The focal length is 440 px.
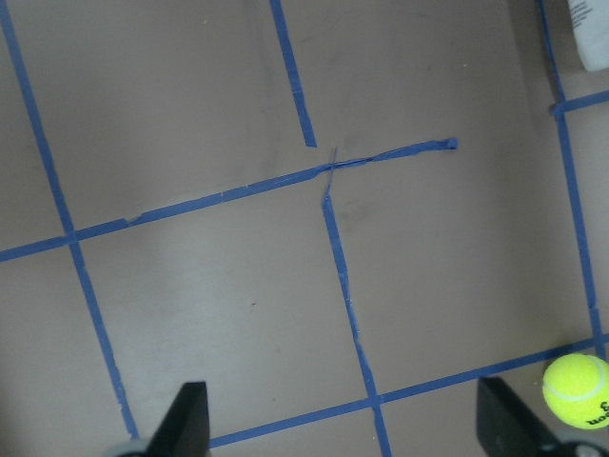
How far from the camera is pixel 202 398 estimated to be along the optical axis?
138 mm

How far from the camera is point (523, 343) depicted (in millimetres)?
447

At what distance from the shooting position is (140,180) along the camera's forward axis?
41.6cm

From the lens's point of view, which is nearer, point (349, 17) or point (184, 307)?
point (349, 17)

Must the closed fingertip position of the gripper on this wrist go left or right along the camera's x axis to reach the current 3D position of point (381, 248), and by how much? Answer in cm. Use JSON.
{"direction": "right", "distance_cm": 6.1}

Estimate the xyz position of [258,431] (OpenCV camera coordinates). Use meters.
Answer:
(-0.048, 0.205, 0.449)

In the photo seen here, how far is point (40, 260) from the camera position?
42.2cm

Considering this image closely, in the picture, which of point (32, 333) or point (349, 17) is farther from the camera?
point (32, 333)

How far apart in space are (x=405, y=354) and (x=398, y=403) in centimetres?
5.2

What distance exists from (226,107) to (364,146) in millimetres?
134

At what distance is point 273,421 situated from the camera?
0.45m

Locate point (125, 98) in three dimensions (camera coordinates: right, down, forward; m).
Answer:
(-0.166, -0.121, 0.407)

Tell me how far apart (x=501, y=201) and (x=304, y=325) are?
8.94 inches

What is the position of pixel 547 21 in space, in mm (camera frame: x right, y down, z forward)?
(226, -195, 411)

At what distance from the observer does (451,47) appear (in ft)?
1.34

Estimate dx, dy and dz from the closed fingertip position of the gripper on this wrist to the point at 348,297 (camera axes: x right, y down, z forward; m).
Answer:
(0.030, 0.009, 0.275)

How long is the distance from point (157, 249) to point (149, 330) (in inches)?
3.20

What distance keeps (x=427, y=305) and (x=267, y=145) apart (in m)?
0.22

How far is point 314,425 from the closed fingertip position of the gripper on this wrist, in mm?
323

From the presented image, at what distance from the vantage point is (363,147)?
418 mm

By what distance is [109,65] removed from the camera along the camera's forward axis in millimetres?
403

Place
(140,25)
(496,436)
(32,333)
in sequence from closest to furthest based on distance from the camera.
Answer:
1. (496,436)
2. (140,25)
3. (32,333)

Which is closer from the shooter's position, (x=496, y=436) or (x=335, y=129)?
(x=496, y=436)

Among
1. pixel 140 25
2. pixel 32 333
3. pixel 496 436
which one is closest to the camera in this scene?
pixel 496 436

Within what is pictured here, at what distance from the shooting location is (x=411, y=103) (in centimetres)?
41.5

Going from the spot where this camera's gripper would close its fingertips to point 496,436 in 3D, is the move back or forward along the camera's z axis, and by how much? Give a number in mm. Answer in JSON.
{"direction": "back", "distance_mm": 30}

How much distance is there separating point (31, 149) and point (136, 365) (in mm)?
228
